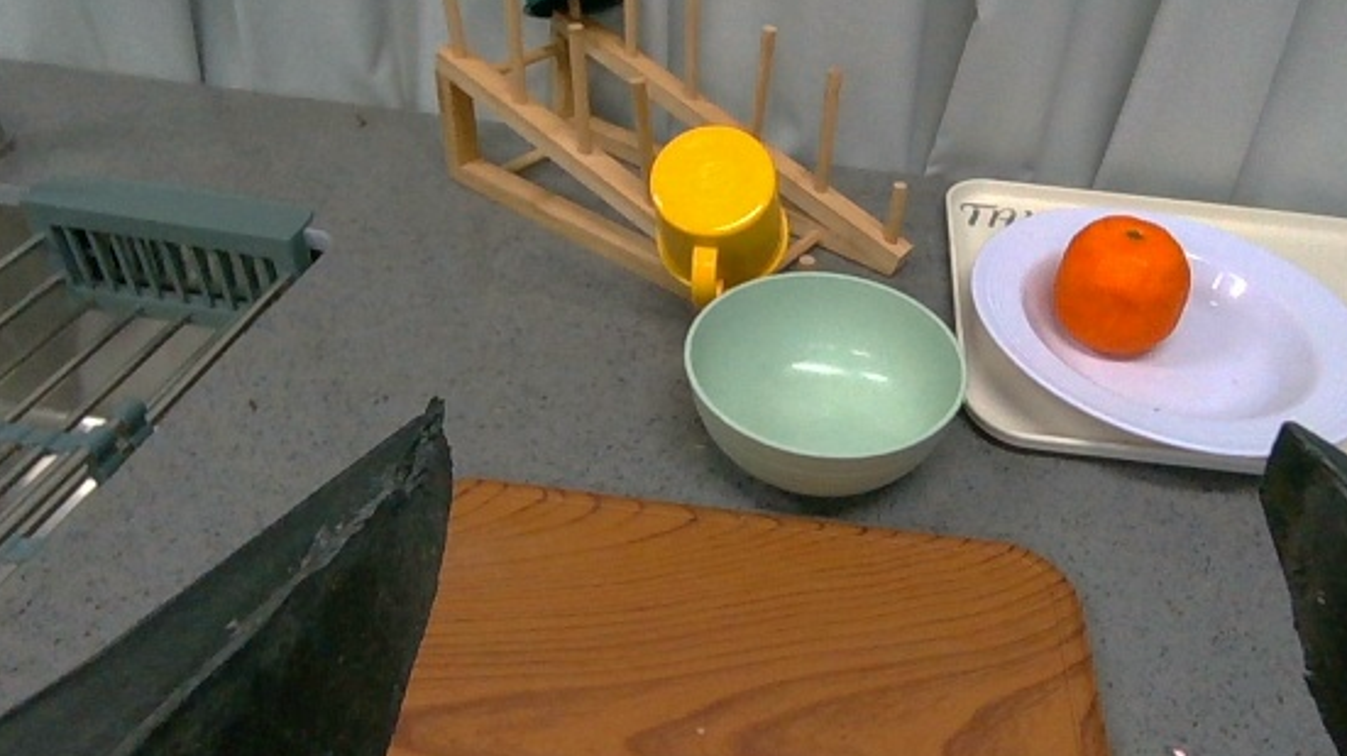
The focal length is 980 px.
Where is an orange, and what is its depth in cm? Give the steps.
Location: (1120, 282)
Opposite edges: (1100, 352), (1143, 222)
Apparent size = √((1143 - 1100)² + (352 - 222)²) = 137 px
Physical size ≈ 7.7 cm
Distance from the camera = focal length × physical size / apparent size = 980 × 7.7 / 137 = 55.1 cm
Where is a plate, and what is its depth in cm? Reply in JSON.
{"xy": [1262, 355], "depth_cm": 58.7}
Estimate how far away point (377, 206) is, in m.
0.68
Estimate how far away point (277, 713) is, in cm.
7.0
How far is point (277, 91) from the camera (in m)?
0.82
